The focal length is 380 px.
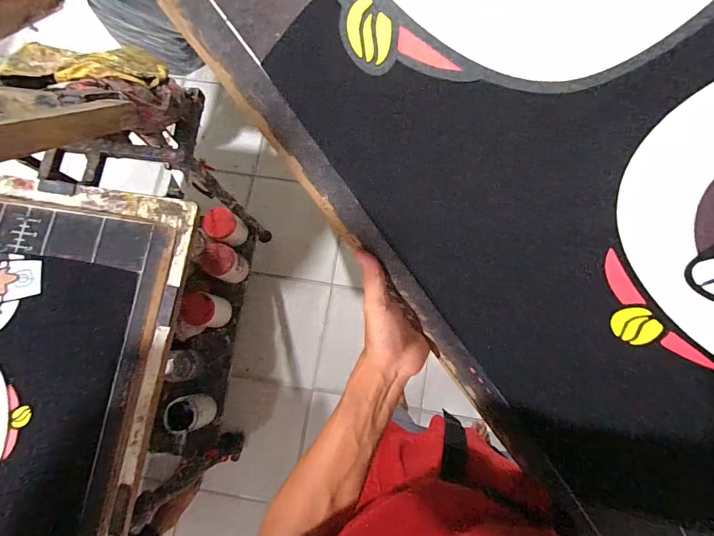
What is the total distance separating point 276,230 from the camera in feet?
5.21

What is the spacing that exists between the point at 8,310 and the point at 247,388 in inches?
30.58

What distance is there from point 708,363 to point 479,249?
17.9 cm

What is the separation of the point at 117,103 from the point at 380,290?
0.51 metres

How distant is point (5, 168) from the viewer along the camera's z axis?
83.8 centimetres

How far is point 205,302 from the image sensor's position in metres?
1.18

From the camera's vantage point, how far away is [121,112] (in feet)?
1.92

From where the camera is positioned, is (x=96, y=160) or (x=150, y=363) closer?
(x=150, y=363)

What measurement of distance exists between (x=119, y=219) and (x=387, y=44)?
28.92 inches

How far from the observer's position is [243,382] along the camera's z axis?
1.36 meters

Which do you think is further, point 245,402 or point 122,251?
point 245,402

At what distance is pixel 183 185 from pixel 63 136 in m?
0.34

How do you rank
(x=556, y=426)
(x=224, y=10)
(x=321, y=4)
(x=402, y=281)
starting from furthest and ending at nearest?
(x=556, y=426)
(x=402, y=281)
(x=224, y=10)
(x=321, y=4)

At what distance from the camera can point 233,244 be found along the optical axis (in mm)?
1316

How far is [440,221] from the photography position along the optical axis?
31.4 cm

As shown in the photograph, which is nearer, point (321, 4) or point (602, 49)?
point (602, 49)

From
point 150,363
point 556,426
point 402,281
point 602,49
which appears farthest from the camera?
point 150,363

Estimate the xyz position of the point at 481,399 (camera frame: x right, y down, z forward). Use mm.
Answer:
(142, 149, 432)

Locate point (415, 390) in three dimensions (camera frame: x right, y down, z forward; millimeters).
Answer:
(215, 449, 1390)

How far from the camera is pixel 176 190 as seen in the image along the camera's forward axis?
2.649ft

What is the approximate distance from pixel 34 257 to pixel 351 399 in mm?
739

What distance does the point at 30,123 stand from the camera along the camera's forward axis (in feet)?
1.37

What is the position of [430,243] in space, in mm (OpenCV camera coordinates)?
(64, -21, 329)
